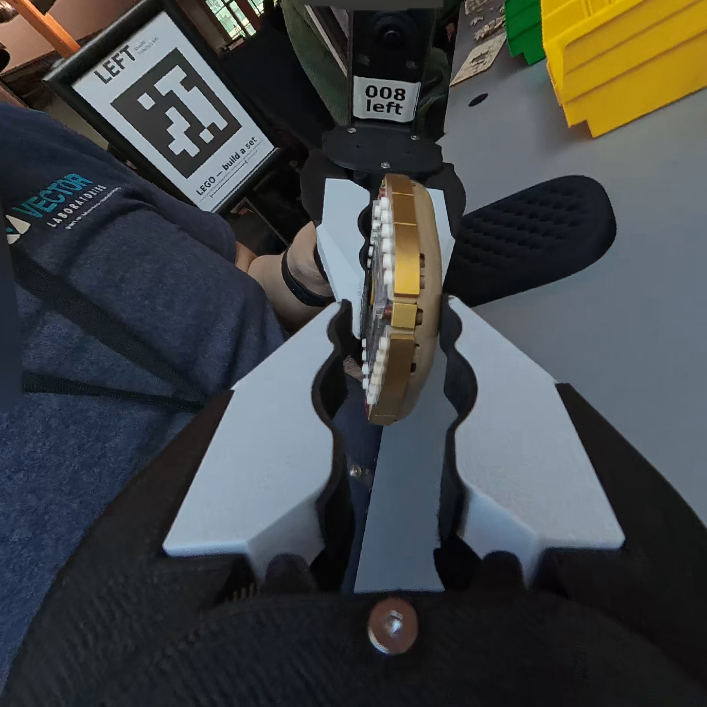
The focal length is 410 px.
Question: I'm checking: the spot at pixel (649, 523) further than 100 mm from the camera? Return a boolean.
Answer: False

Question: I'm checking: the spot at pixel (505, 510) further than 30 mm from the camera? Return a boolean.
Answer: True

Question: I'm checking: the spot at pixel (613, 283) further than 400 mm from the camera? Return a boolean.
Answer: False

